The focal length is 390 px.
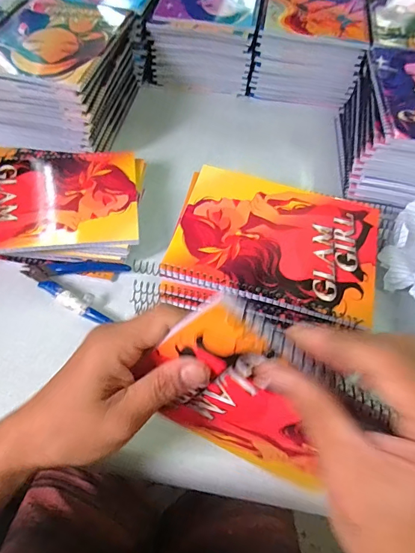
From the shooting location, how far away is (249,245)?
387 millimetres

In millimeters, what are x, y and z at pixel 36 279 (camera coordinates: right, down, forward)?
(-186, 3, 420)

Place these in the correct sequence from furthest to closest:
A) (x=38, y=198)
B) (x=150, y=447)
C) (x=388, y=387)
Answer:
(x=38, y=198) > (x=150, y=447) > (x=388, y=387)

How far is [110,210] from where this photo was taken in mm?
438

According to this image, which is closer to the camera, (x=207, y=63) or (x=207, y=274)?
(x=207, y=274)

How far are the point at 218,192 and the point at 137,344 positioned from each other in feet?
0.800

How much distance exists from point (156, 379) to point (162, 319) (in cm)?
3.4

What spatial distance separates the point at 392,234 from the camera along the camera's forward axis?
17.62 inches

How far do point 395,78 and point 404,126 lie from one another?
0.100 metres

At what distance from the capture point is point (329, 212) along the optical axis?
1.361 ft

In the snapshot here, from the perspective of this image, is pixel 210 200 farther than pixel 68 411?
Yes

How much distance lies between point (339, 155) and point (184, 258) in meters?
0.325

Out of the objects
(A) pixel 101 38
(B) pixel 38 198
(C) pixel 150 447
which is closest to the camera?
(C) pixel 150 447

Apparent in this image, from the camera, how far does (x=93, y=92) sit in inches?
18.39

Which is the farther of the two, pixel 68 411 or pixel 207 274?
pixel 207 274

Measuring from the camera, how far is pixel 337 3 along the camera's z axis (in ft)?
1.917

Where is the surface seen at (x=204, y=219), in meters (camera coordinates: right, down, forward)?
(-0.003, -0.059, 0.402)

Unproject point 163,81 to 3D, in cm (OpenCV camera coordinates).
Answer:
(-7.2, -32.2, 63.2)

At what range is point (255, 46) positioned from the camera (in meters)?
0.558

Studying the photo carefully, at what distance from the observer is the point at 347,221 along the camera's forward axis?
41.0cm

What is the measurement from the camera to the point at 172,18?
1.767 feet

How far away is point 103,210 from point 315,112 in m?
0.385

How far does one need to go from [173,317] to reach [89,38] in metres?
0.447
